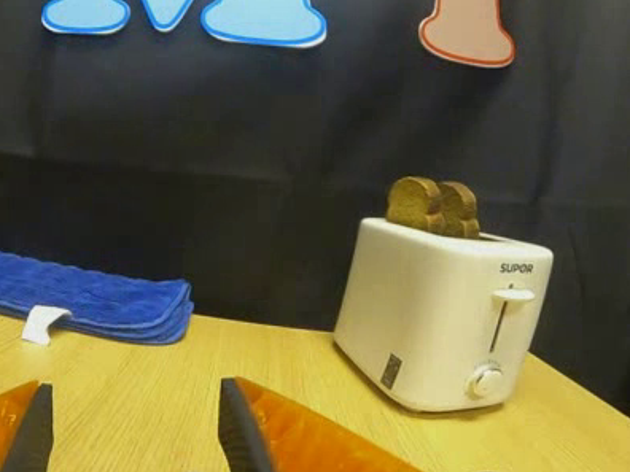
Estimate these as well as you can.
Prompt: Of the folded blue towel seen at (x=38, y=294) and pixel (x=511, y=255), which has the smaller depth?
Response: Pixel (x=511, y=255), I think.

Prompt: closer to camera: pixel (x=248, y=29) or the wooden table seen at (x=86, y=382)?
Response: Should be the wooden table seen at (x=86, y=382).

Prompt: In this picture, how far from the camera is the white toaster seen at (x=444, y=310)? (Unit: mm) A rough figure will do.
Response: 379 mm.

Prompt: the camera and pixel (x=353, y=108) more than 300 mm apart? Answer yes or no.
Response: yes

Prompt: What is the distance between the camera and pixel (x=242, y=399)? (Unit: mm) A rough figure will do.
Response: About 139 mm.

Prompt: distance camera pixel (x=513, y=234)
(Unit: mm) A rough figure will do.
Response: About 645 mm from the camera.

